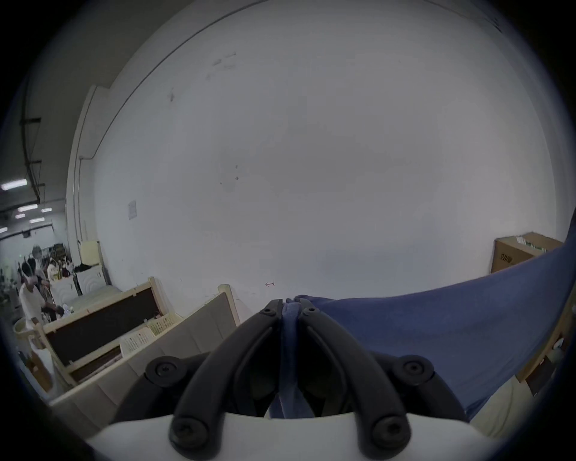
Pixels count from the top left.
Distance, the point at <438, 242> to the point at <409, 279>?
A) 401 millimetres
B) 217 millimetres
B)
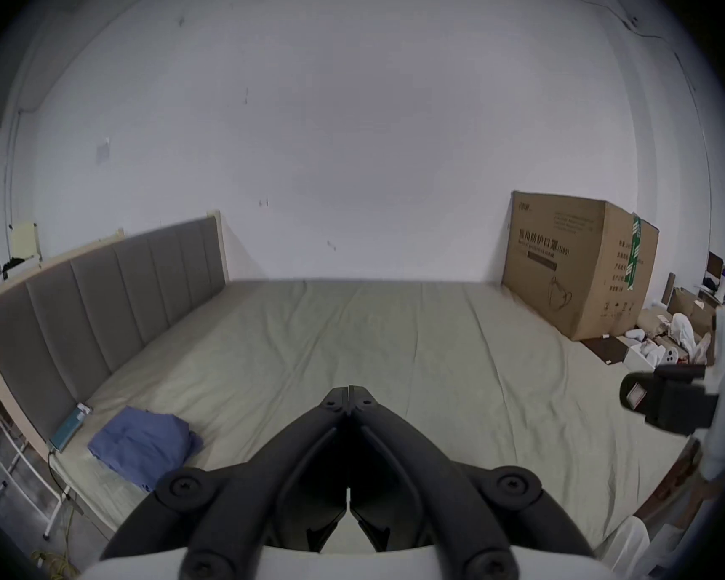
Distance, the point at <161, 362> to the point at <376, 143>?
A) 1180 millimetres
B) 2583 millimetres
A)
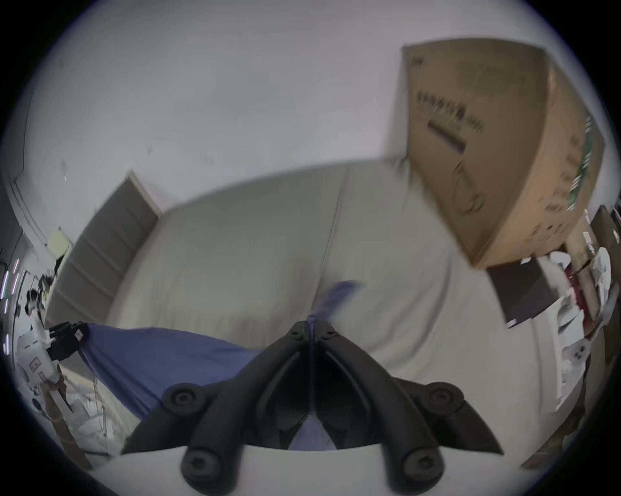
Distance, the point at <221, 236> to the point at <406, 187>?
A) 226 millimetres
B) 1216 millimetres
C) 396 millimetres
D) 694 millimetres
D)
